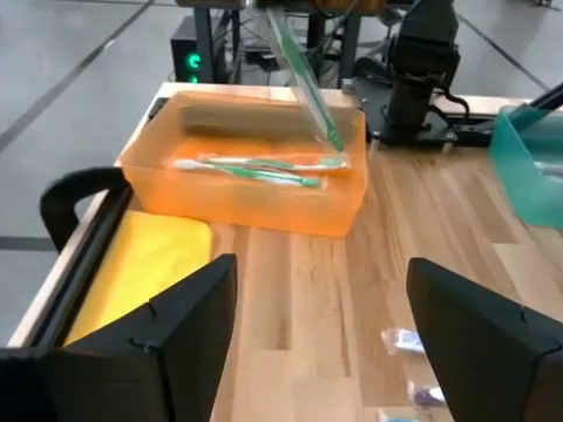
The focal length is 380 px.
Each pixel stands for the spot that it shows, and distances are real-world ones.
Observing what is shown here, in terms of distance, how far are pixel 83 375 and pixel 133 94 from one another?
9.162 feet

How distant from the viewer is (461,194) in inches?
19.39

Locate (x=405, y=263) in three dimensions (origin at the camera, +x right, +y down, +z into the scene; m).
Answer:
(0.131, 0.055, 0.398)

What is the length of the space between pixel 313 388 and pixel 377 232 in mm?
199

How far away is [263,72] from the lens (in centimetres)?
259.1

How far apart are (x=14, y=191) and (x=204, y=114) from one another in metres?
1.598

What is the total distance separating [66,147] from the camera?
2024 millimetres

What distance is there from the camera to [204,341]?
77mm

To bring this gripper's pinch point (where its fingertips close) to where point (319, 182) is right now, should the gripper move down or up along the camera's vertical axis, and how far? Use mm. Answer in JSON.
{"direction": "up", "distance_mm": 56}

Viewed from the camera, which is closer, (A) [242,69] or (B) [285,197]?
(B) [285,197]

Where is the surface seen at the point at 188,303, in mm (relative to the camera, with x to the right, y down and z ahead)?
(-18, 18, 76)

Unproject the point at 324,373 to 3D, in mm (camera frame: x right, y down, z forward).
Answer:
(35, 131, 304)

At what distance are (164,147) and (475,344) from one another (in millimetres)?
474

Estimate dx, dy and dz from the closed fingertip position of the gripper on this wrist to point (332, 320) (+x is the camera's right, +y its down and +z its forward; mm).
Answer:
(33, 79, 233)

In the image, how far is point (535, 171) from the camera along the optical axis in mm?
422

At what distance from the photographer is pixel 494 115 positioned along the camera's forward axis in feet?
2.020

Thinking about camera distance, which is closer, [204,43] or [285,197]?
[285,197]

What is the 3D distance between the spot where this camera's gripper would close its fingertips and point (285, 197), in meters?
0.284

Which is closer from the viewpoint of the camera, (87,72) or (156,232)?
(156,232)

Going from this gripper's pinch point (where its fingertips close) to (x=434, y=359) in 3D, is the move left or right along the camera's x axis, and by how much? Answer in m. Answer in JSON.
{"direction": "right", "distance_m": 0.024}

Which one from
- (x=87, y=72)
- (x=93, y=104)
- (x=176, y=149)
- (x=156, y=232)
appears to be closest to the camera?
(x=156, y=232)

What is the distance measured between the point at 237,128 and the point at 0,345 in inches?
44.35

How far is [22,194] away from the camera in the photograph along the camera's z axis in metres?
1.708

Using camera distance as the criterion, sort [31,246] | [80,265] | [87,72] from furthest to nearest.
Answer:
[87,72] > [31,246] > [80,265]

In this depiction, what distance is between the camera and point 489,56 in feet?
10.808

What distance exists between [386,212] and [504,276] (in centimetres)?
14.4

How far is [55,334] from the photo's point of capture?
1.009ft
